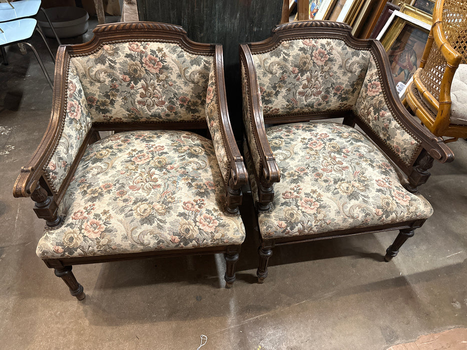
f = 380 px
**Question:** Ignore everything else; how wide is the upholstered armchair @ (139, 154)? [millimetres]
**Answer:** 630 millimeters

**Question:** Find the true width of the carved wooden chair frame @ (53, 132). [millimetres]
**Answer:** 604 millimeters

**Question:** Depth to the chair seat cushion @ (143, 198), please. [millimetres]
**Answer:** 1102 millimeters

